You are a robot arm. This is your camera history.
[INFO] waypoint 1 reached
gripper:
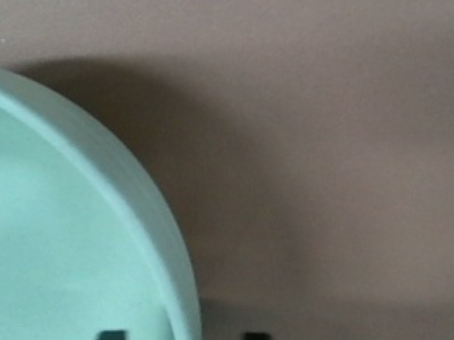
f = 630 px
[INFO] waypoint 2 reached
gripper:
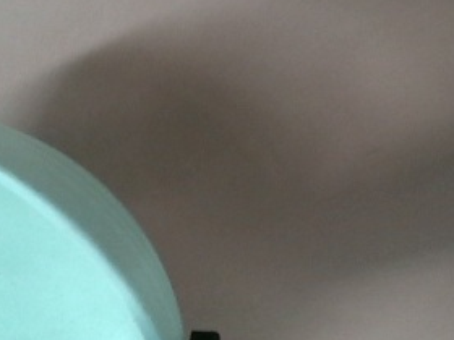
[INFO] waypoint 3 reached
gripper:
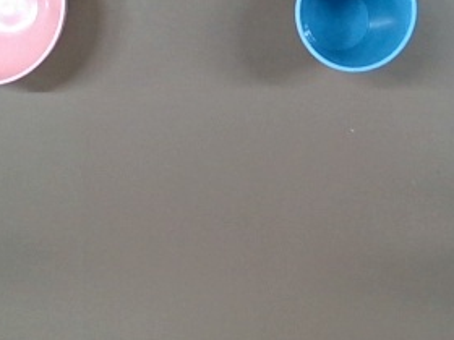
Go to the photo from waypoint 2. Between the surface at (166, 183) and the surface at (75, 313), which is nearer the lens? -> The surface at (75, 313)
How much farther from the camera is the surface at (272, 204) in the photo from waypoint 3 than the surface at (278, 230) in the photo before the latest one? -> 33.7 centimeters
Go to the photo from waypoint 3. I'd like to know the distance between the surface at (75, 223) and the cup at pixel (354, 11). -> 31.0 centimeters
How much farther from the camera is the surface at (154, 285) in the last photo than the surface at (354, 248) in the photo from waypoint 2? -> 35.9 centimeters
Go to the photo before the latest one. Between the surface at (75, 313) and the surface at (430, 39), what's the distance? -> 13.6 centimeters
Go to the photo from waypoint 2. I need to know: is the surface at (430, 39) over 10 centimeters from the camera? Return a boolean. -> True
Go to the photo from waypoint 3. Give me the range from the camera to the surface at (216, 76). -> 54.4 centimeters
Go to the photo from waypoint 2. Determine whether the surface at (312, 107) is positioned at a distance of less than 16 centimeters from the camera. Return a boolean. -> False
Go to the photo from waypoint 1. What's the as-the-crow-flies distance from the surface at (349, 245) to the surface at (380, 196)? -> 1.6 centimeters
